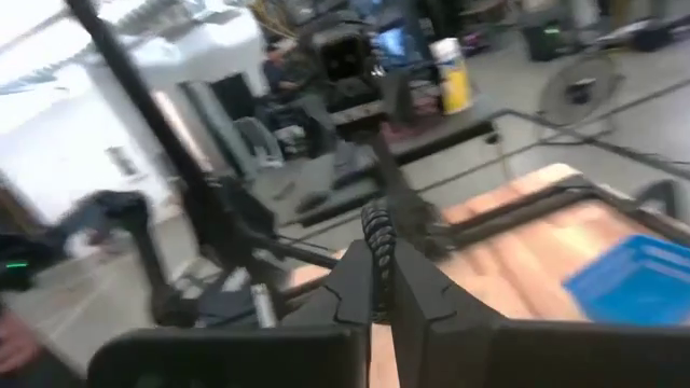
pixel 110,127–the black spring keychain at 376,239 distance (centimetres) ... 579.1
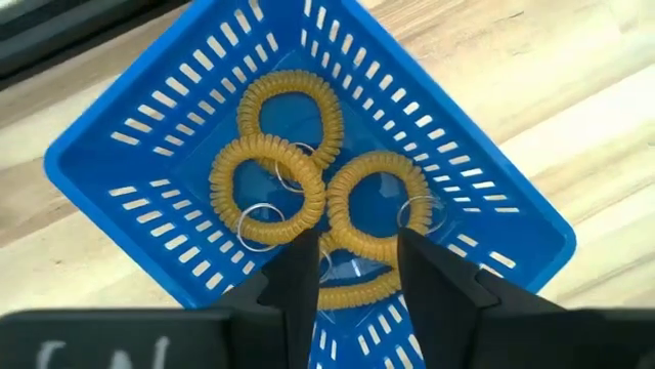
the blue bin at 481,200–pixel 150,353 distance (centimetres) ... 13.4
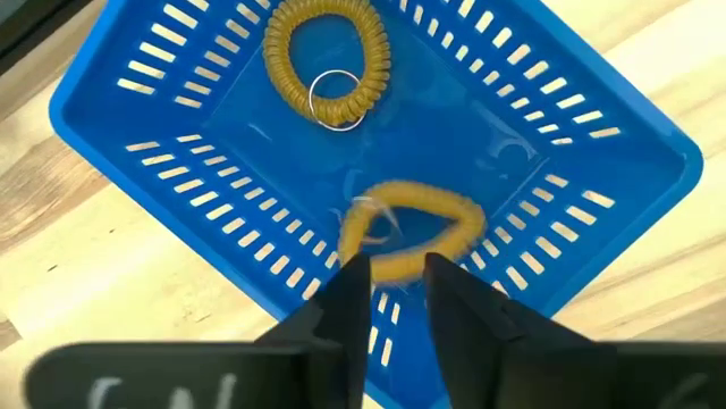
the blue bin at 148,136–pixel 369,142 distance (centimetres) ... 8.4
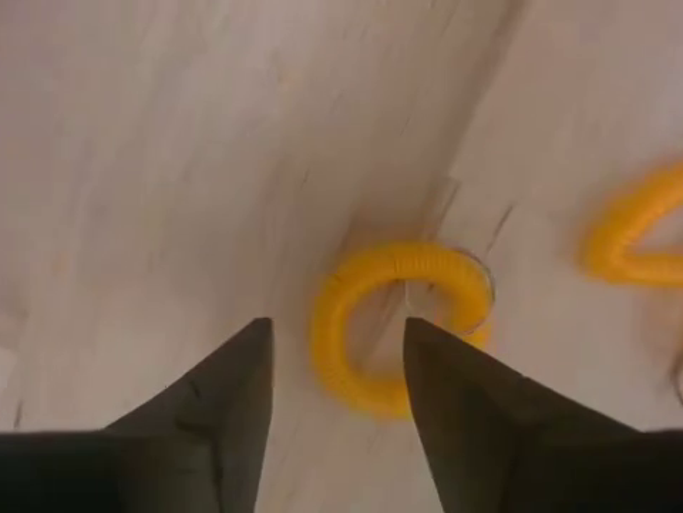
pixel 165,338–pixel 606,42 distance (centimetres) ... 14.4
